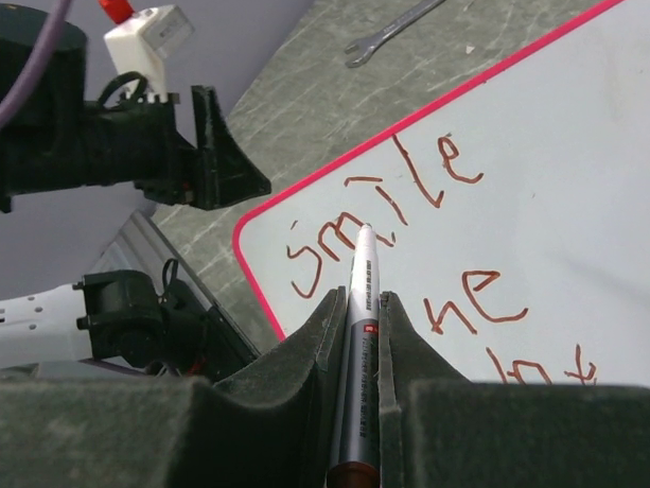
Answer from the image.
What is the direct line distance between the marker at [363, 260] and the point at [107, 219]? Tell me briefly.
=> About 71.2 cm apart.
what is distance of the marker at [363, 260] to the camera
Tell me briefly.
=> Close to 16.0 cm.
Determine whether the point at [225, 320] is located at a distance greater than 80 cm from the camera. (Y/N)
=> N.
which one closer to camera, the point at [206, 177] or the point at [322, 366]? Answer in a sentence.
=> It's the point at [322, 366].
Is distance camera to the point at [107, 219] smaller than 35 cm? (Y/N)
=> N.
I want to know how far the point at [574, 454] is from the camera. Answer in a sentence.
=> The depth is 2.9 cm.
What is the depth value of the point at [153, 56]? Answer in a sentence.
=> It's about 37.0 cm away.
What depth would a depth sensor at the camera report for the point at [53, 257]? Answer in a sentence.
=> The point at [53, 257] sits about 75.3 cm away.
